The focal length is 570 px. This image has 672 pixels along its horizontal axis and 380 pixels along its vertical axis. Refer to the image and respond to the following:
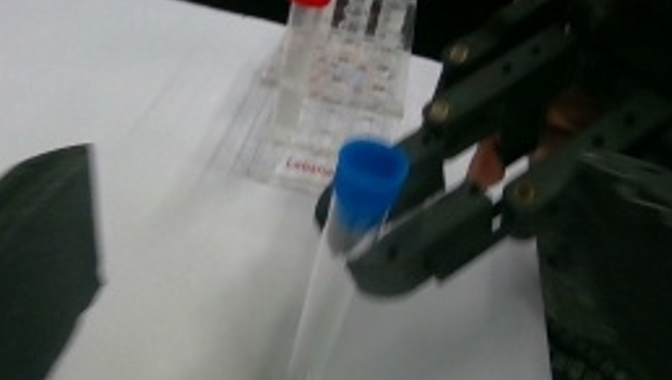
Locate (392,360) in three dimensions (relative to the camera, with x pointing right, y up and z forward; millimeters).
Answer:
(26, -80, 276)

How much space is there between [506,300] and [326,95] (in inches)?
5.79

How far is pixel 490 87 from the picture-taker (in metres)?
0.172

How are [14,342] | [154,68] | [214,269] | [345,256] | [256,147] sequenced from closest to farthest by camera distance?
1. [14,342]
2. [345,256]
3. [214,269]
4. [256,147]
5. [154,68]

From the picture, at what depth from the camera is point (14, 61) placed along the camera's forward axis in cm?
39.0

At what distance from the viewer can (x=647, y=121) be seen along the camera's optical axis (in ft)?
0.495

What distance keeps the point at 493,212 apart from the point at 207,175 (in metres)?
0.227

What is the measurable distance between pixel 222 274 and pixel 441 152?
0.160 metres

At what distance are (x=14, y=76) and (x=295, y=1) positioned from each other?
0.231 m

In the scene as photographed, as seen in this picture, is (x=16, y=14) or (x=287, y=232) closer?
(x=287, y=232)

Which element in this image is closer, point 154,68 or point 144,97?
point 144,97

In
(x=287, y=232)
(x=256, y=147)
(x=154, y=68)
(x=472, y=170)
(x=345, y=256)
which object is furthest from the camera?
(x=154, y=68)

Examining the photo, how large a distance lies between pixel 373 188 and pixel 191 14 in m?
0.409

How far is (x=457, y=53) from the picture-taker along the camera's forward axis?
18.0 cm

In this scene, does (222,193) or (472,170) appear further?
(222,193)

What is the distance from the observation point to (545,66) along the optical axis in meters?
0.173

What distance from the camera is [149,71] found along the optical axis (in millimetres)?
413

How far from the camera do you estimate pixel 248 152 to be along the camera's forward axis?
0.367 m

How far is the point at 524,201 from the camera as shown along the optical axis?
14.9 centimetres

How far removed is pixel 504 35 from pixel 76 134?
27.4cm

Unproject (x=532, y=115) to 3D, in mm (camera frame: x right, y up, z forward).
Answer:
(62, 24, 187)

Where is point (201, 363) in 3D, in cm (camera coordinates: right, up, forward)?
(-6.1, -7.8, 25.3)

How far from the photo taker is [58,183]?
0.081m
